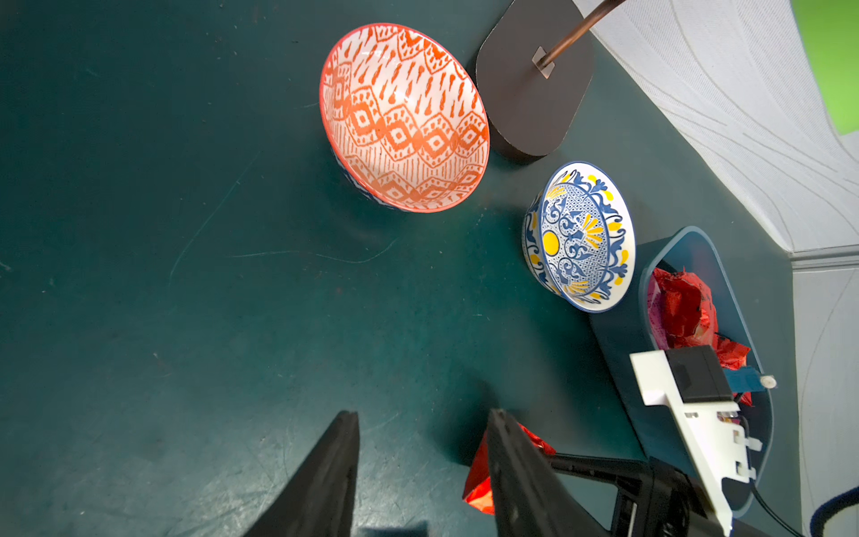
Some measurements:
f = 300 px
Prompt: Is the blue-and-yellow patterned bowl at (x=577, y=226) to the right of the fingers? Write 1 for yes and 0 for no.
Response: 1

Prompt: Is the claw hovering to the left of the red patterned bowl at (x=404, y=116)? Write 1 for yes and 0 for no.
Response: 0

